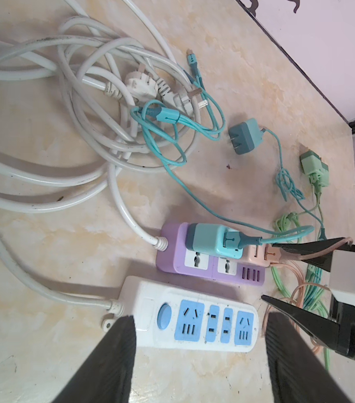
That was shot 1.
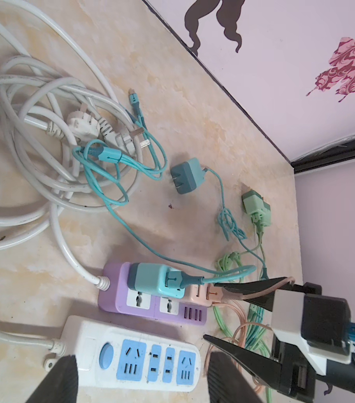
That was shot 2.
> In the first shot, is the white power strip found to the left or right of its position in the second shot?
Right
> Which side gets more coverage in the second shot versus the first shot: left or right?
Right
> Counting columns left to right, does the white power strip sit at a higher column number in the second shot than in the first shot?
No
